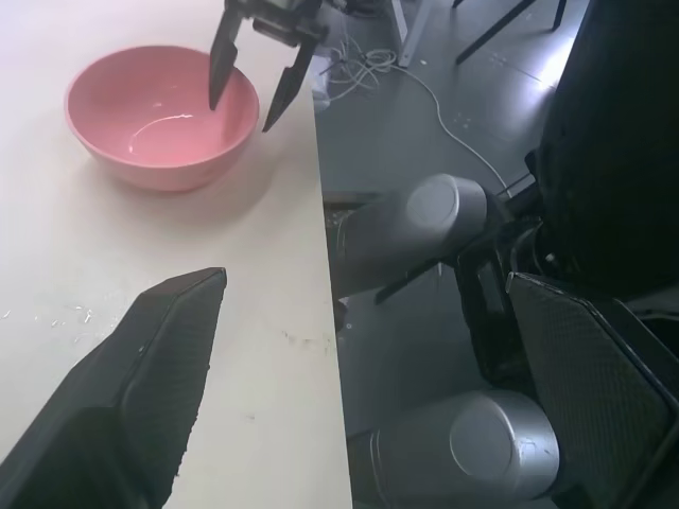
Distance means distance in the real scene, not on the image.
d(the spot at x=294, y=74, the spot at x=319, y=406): 10.2 inches
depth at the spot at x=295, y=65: 13.1 inches
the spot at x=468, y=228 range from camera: 18.4 inches
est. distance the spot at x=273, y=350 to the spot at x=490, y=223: 11.8 inches
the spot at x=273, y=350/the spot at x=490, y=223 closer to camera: the spot at x=273, y=350
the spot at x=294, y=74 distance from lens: 13.3 inches
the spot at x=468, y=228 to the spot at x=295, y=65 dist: 10.0 inches
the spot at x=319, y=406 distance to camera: 11.6 inches
